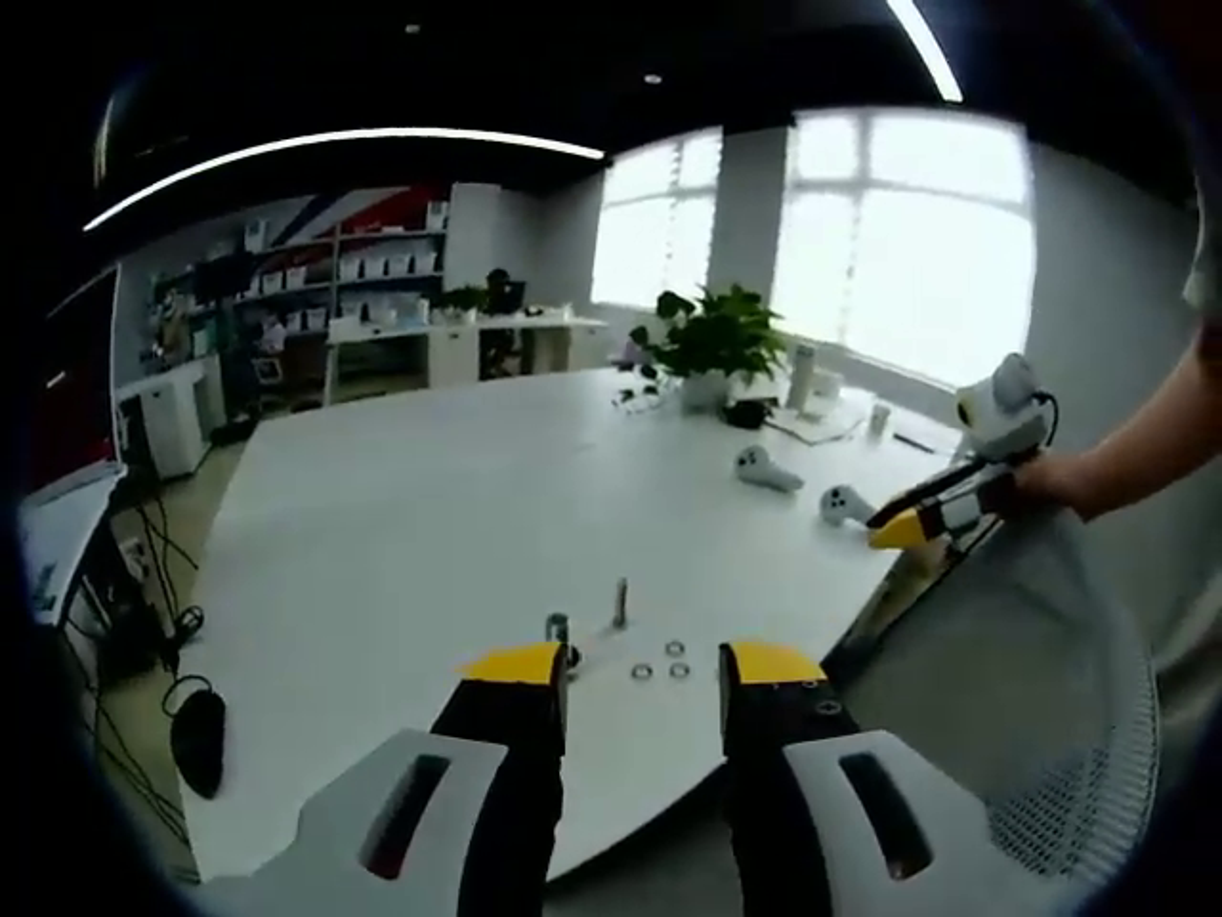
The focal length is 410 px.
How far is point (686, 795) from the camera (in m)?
0.226
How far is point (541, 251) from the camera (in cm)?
533.8
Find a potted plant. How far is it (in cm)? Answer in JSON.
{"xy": [718, 335], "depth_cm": 102.7}
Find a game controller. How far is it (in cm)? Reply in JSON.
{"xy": [753, 467], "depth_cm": 71.8}
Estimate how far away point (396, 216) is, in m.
4.010
